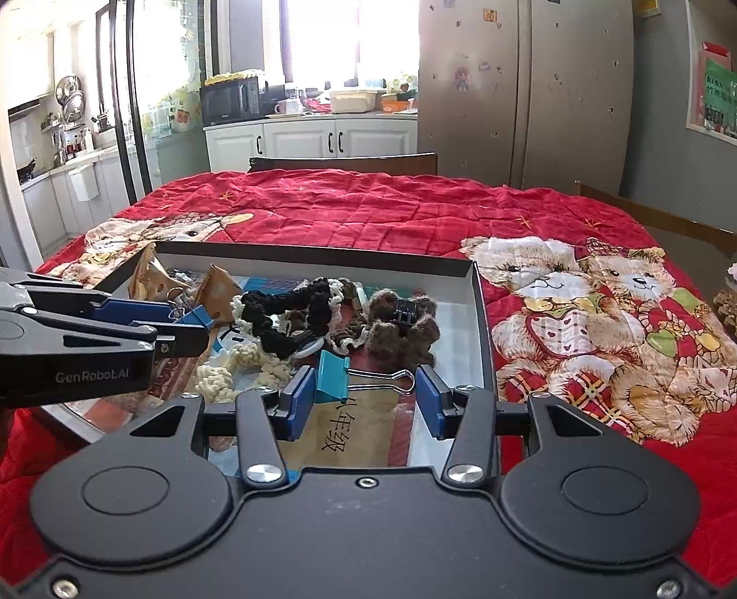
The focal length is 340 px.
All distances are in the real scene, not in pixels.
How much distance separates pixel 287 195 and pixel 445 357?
388mm

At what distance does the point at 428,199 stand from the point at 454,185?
0.080 m

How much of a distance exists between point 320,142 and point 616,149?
4.815ft

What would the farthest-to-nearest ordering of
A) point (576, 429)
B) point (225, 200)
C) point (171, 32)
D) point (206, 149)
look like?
point (206, 149) → point (171, 32) → point (225, 200) → point (576, 429)

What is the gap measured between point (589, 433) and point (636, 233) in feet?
1.578

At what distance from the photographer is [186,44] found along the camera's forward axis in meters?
1.586

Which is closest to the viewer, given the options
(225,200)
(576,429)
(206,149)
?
(576,429)

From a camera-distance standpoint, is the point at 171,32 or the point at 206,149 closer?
the point at 171,32

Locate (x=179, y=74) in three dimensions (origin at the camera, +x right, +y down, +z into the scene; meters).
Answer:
(-1.197, -1.377, 1.639)

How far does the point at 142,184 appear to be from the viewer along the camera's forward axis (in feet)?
5.266

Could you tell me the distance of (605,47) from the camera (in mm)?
841

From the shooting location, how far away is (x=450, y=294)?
26.8 centimetres

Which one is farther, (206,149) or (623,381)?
(206,149)

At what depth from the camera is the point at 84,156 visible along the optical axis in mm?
2108

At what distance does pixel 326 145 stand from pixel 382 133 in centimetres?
31.4

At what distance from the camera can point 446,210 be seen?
45.3cm

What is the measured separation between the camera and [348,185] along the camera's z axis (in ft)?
1.771

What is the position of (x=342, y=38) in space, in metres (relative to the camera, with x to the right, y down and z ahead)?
(-0.154, -1.617, 1.782)

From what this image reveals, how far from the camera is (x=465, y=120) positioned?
119.0cm

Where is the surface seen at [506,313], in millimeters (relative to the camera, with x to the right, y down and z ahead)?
(114, 19, 263)

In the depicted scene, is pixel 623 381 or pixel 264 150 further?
pixel 264 150

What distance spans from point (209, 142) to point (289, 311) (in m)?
2.150

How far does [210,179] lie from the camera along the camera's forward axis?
24.44 inches
